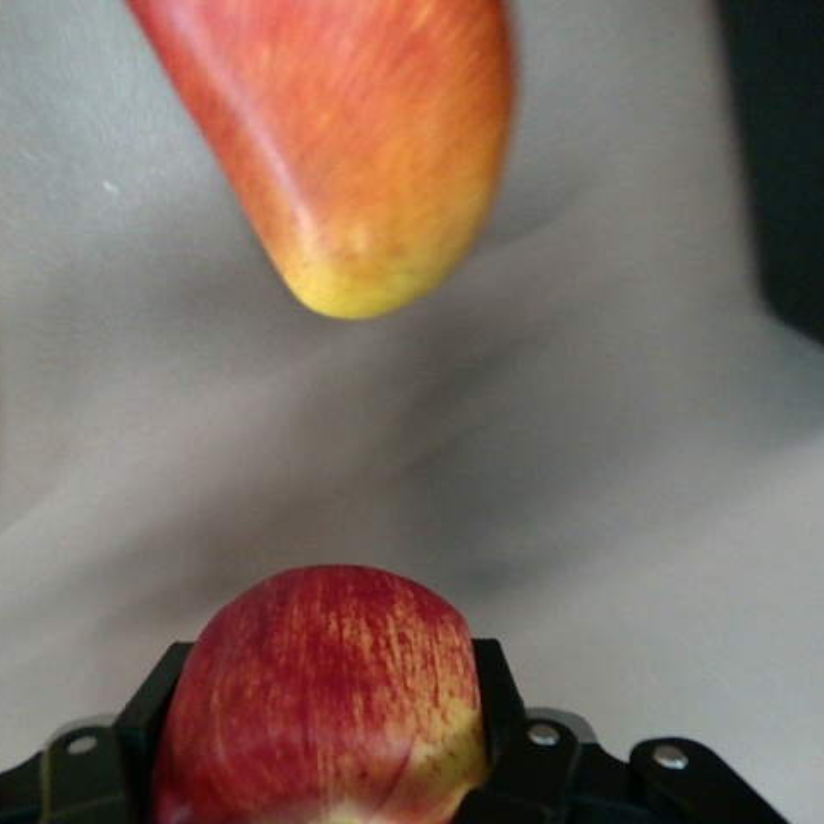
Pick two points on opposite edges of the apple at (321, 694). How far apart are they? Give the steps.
Real span ≈ 5.8 cm
Opposite edges: (174, 694), (479, 694)
Span in the image = 479 - 174 = 305 px
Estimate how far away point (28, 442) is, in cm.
17.7
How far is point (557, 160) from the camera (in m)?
0.162
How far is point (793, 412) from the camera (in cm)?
19.6
